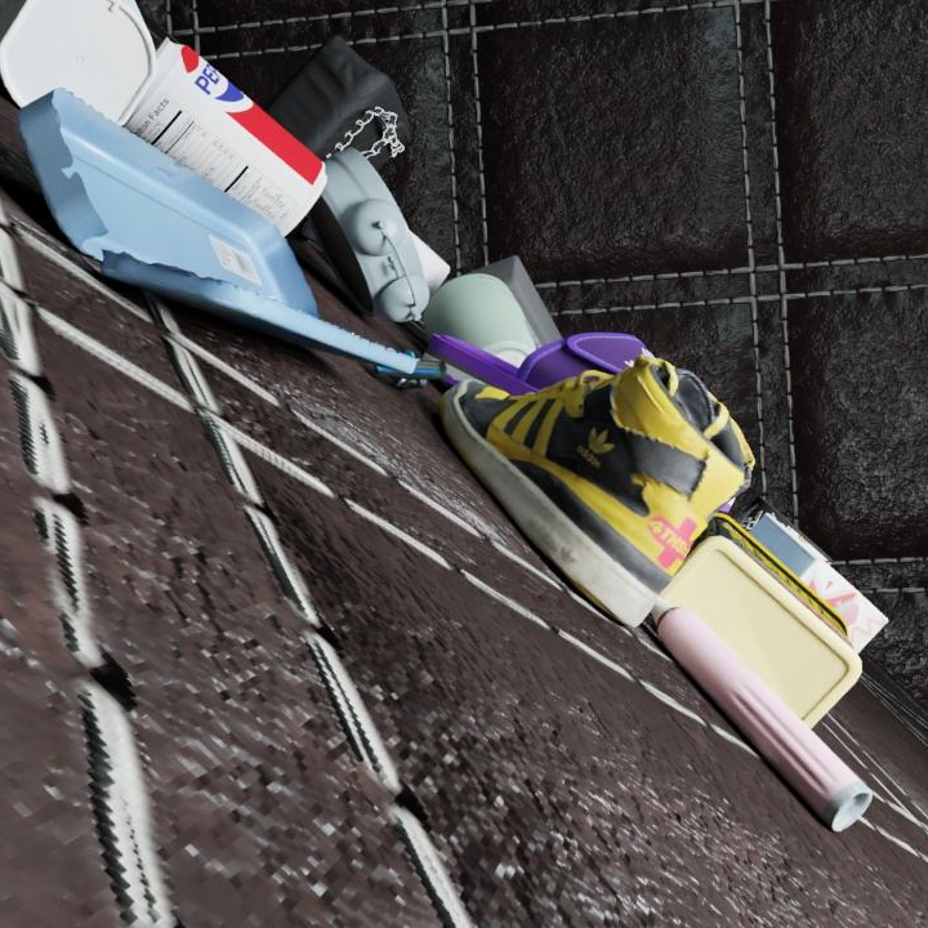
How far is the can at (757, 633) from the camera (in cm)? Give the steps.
Opposite edges: (685, 561), (854, 684)
True size across the view ≈ 13.2 cm
Size in the image = √((854 - 685)² + (684 - 561)²) = 209 px
Focal length ≈ 1180 px
Distance = focal length · true size / size in the image = 1180 · 13.2 / 209 = 74.5 cm
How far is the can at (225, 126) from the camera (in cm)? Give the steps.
Opposite edges: (148, 81), (319, 197)
True size across the view ≈ 13.8 cm
Size in the image = √((319 - 148)² + (197 - 81)²) = 207 px
Distance = focal length · true size / size in the image = 1180 · 13.8 / 207 = 78.7 cm
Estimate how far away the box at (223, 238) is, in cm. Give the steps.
Opposite edges: (17, 114), (429, 378)
True size across the view ≈ 20.8 cm
Size in the image = √((429 - 17)² + (378 - 114)²) = 489 px
Distance = focal length · true size / size in the image = 1180 · 20.8 / 489 = 50.2 cm
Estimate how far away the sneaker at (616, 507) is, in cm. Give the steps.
Opposite edges: (445, 390), (656, 603)
True size across the view ≈ 17.1 cm
Size in the image = √((656 - 445)² + (603 - 390)²) = 300 px
Distance = focal length · true size / size in the image = 1180 · 17.1 / 300 = 67.3 cm
